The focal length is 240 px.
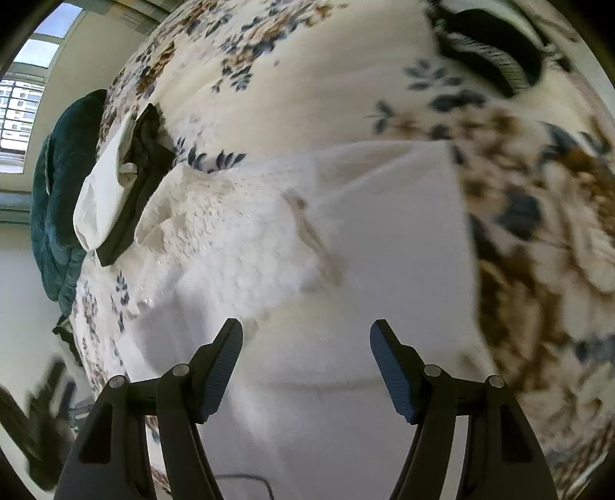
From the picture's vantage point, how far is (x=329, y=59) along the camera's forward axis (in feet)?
0.788

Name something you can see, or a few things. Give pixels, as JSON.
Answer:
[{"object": "white knit sweater", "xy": [292, 246]}, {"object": "floral bedspread", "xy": [308, 85]}]
